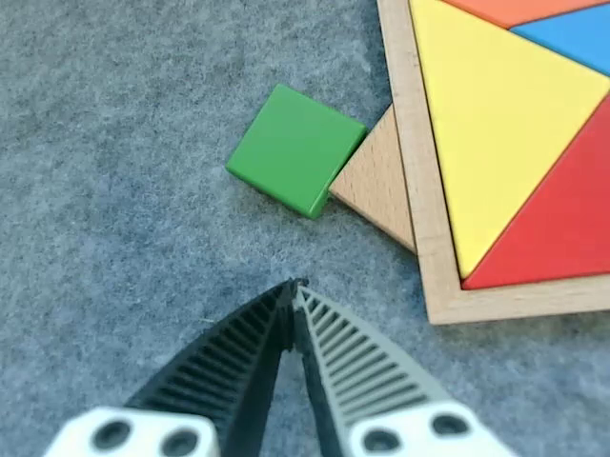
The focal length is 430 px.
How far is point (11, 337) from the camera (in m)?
0.175
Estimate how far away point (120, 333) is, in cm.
16.2
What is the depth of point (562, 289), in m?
0.117
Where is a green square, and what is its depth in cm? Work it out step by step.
Position in the image: (299, 142)
Opposite edges: (269, 194), (321, 104)
Span in the image = sqrt((321 - 269)^2 + (194 - 104)^2) = 104 px
Real span: about 3.5 cm
Depth = focal length * real span / span in the image = 430 * 3.5 / 104 = 14.5 cm
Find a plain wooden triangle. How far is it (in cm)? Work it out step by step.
Position in the image: (369, 185)
Opposite edges: (330, 190), (404, 178)
Span in the image = sqrt((404 - 330)^2 + (190 - 178)^2) = 75 px
Real span: about 2.4 cm
Depth = focal length * real span / span in the image = 430 * 2.4 / 75 = 13.8 cm
